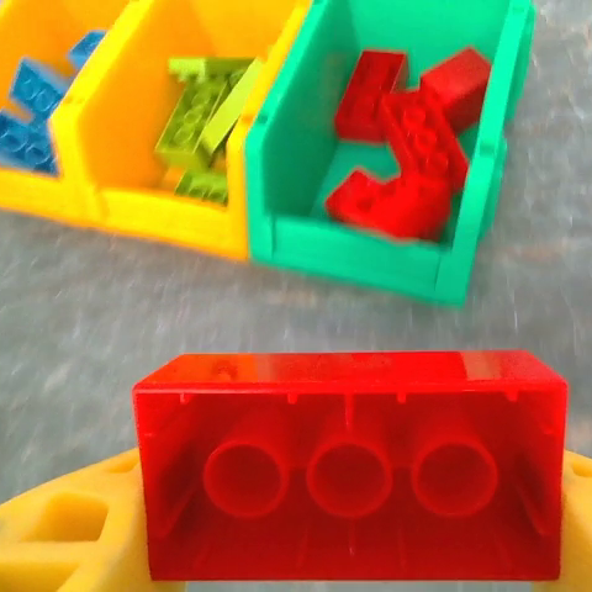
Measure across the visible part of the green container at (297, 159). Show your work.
Actual size: about 12.4 cm
Edges: (264, 102), (505, 156)
Size in the image = sqrt((505 - 264)^2 + (156 - 102)^2) = 247 px
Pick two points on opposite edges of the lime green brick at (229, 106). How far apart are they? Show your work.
Actual size: about 5.8 cm
Edges: (208, 150), (249, 66)
Size in the image = sqrt((249 - 208)^2 + (150 - 66)^2) = 93 px
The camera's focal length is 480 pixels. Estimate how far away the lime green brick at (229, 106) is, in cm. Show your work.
Distance from the camera = focal length * actual size / size in the image = 480 * 5.8 / 93 = 29.9 cm
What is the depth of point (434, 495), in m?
0.071
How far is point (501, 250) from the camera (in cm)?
27.7
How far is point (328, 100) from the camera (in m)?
0.298
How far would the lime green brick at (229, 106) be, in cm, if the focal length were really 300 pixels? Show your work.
Distance from the camera = focal length * actual size / size in the image = 300 * 5.8 / 93 = 18.7 cm
